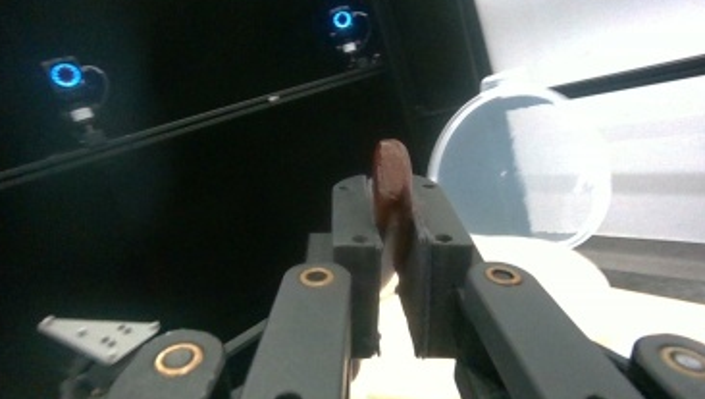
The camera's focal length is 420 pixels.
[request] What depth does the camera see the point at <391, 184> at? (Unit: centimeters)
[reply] It's roughly 9.1 cm from the lens.
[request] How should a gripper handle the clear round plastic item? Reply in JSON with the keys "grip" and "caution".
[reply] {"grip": "hold it lightly by the rim", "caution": "avoid squeezing hard, as thin plastic can bend or crack"}
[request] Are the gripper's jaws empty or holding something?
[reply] Holding something
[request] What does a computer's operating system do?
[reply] It manages the computer's hardware and lets other programs run on it.
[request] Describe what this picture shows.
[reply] A dark grey robot gripper holds a reddish-brown object between its jaws, with a clear round plastic lid-like item to the right and two devices with glowing blue rings against a dark background.
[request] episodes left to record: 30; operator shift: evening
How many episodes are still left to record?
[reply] 30 episodes
